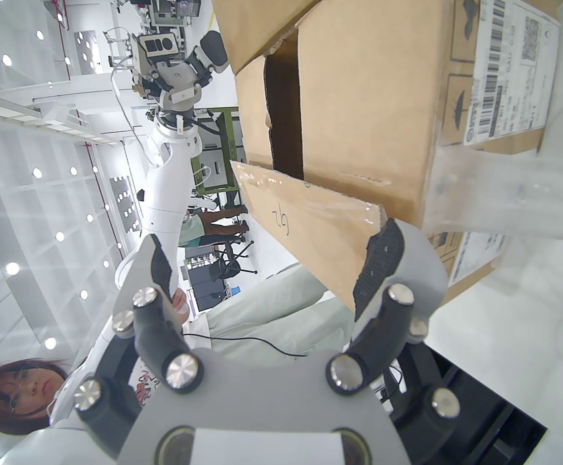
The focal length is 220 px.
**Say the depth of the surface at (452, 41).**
8.4 cm

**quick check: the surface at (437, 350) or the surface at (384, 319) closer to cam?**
the surface at (384, 319)

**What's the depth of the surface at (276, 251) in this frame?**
265.7 cm

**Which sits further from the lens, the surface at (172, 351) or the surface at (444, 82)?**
the surface at (444, 82)

